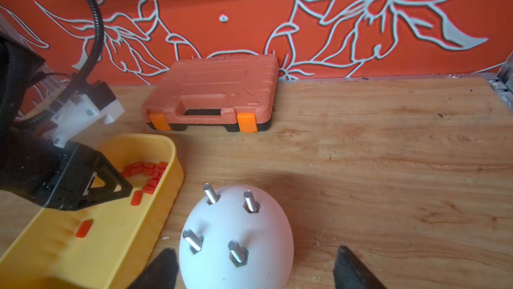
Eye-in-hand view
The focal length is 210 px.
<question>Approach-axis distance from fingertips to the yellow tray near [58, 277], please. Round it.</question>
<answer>0.12 m.</answer>
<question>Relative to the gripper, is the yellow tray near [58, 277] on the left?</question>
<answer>Yes.</answer>
